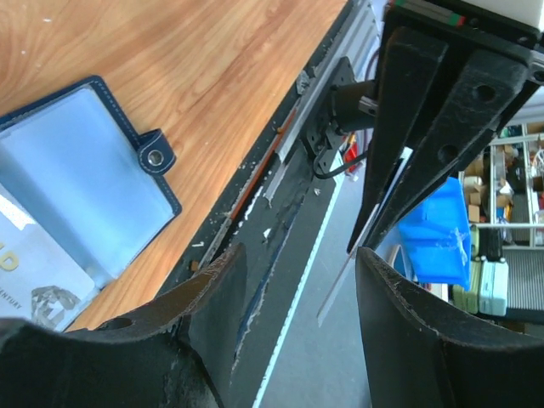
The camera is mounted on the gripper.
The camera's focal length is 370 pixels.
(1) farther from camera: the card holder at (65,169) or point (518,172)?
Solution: point (518,172)
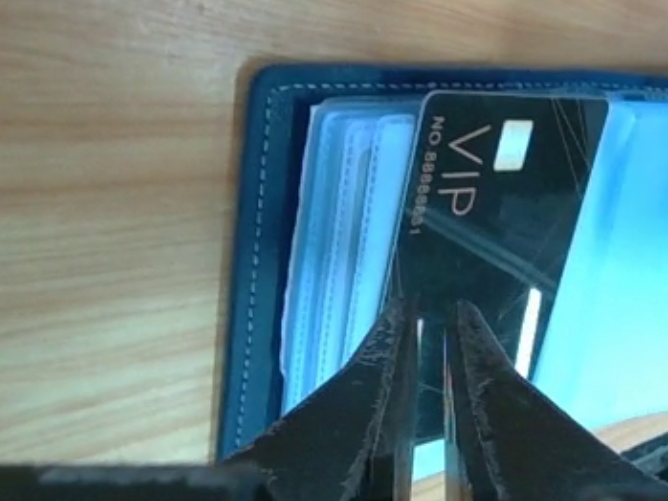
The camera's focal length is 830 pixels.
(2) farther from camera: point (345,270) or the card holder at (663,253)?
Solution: the card holder at (663,253)
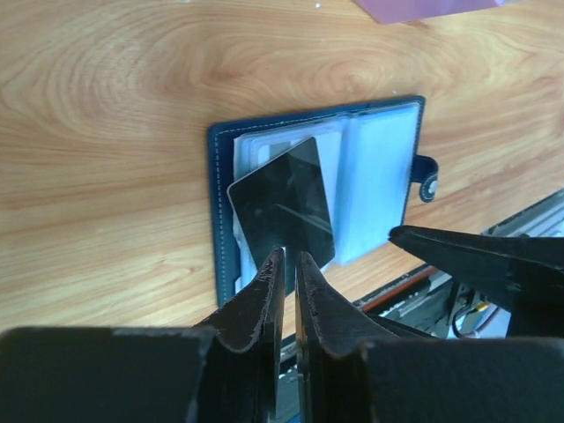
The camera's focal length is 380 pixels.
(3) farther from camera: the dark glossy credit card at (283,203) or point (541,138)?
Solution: point (541,138)
